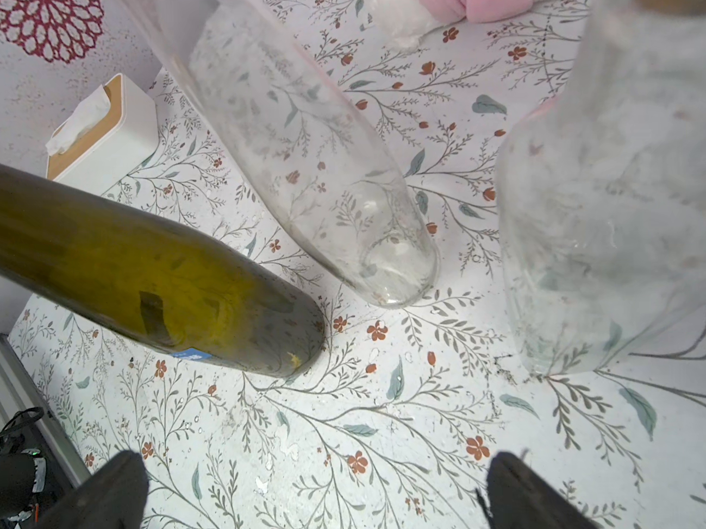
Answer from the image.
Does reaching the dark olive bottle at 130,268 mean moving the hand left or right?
left
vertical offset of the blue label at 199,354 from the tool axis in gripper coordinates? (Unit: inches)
It's 2.1 in down.
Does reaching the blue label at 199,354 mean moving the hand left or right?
left
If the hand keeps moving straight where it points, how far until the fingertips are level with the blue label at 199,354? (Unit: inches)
About 4.3 in.
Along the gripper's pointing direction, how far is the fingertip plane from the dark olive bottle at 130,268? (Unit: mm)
Still 94 mm.
